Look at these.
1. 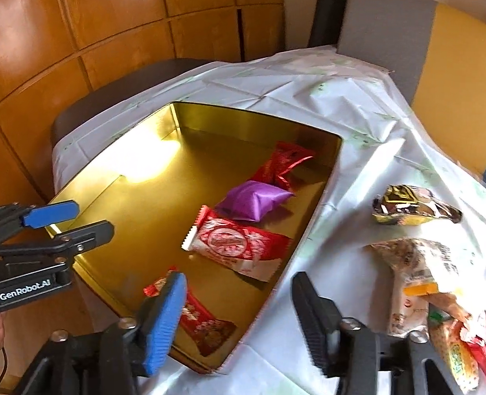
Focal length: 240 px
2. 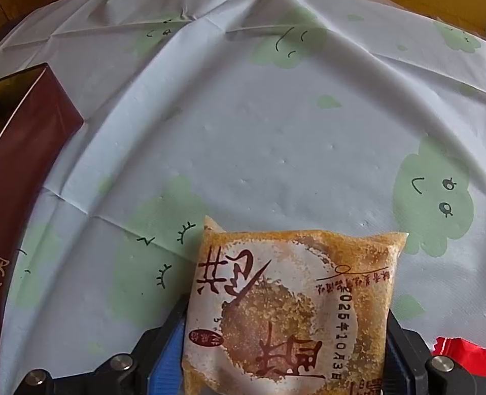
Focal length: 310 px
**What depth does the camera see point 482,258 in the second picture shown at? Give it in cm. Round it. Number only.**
11

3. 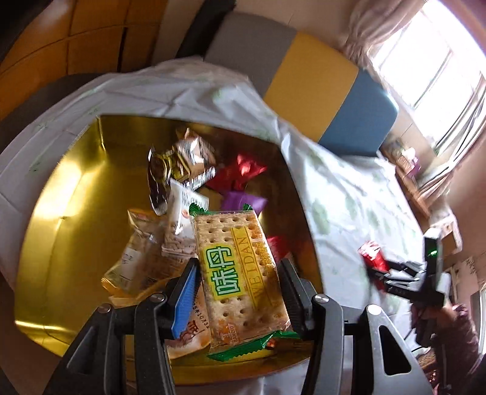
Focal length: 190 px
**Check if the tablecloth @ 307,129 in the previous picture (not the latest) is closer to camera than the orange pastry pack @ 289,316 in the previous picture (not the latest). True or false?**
false

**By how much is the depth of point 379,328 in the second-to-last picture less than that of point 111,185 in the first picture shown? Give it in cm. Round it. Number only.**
23

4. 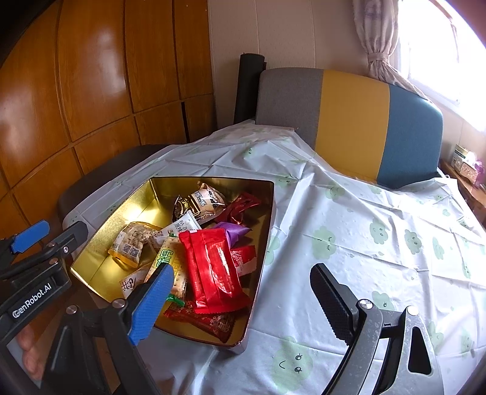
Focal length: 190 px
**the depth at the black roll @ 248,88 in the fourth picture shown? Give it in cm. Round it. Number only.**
100

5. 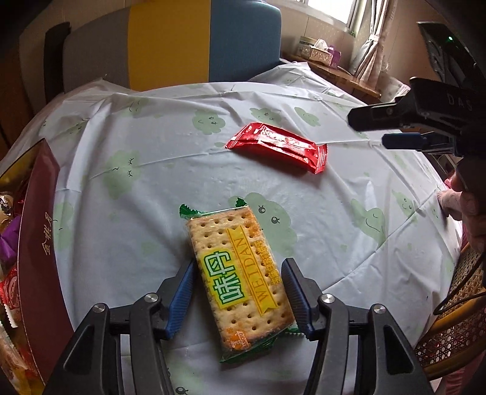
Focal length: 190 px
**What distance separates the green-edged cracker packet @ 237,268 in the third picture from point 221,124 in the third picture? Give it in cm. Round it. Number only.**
31

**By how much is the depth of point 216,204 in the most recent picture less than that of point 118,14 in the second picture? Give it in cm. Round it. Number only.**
12

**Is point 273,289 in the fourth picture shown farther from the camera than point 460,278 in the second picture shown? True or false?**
true

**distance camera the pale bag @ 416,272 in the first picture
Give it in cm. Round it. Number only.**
15

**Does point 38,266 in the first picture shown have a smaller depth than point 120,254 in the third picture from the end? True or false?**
true

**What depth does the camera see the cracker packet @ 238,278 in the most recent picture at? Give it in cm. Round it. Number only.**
10

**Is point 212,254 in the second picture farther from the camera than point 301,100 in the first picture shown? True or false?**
false

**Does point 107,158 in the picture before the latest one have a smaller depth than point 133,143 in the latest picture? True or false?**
false

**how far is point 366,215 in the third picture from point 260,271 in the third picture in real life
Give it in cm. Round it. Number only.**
40

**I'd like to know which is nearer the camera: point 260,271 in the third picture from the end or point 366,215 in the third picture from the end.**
point 260,271 in the third picture from the end

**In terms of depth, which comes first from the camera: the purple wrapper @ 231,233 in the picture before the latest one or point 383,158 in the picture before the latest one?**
purple wrapper @ 231,233 in the picture before the latest one

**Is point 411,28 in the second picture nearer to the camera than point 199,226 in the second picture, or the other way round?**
point 199,226 in the second picture

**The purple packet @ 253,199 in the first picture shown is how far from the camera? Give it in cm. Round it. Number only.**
22

